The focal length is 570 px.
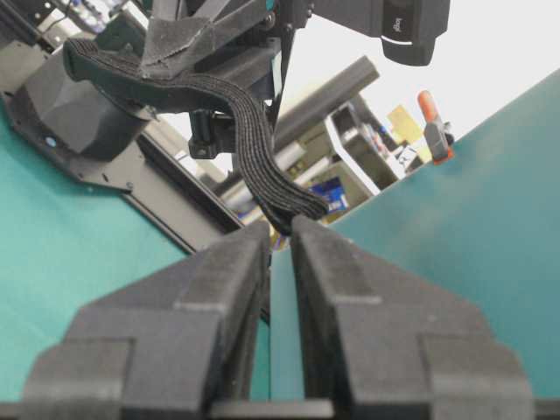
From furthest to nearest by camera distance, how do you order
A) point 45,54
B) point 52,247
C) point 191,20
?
point 45,54 → point 52,247 → point 191,20

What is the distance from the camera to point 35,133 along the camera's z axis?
0.59m

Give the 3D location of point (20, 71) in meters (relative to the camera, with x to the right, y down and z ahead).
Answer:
(-0.297, -0.168, 0.652)

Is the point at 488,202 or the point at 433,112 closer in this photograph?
the point at 488,202

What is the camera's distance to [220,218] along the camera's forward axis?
0.91m

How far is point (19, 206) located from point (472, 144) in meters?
0.63

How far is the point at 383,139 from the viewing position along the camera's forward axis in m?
3.62

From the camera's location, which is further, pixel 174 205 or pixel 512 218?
pixel 174 205

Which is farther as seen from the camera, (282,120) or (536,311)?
(282,120)

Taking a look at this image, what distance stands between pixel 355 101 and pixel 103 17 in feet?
8.22

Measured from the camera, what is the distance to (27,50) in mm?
696

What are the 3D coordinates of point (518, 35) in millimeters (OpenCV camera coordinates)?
(1334, -1005, 3124)

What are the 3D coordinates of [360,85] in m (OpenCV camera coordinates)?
(0.496, -0.792, 3.403)

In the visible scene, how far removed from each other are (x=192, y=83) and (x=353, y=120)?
10.213 feet

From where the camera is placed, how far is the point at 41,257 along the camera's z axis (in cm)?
50.9

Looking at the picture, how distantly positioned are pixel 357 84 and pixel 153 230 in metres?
2.88

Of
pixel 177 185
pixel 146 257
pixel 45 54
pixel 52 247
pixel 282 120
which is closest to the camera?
pixel 52 247

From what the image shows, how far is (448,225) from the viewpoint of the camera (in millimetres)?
733

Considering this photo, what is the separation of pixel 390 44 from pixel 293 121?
324.4 cm

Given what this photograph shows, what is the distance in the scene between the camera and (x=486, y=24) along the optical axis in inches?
123.95

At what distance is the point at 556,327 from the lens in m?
0.52

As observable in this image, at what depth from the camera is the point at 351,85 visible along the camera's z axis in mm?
3390

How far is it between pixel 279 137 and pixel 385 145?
67.1cm
